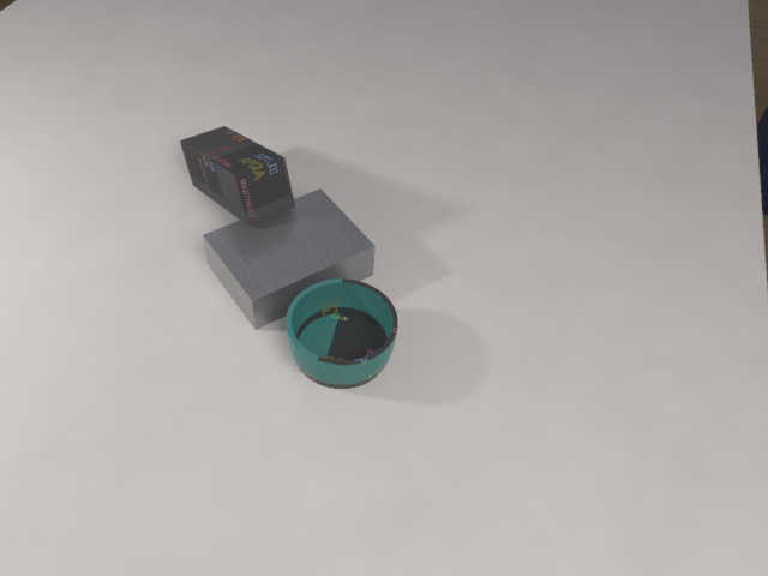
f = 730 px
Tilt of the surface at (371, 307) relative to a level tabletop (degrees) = 84
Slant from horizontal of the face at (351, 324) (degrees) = 0
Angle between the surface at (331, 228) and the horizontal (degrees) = 0
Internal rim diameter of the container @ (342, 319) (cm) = 8.0
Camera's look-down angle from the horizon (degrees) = 48
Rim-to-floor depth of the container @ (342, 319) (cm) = 3.5
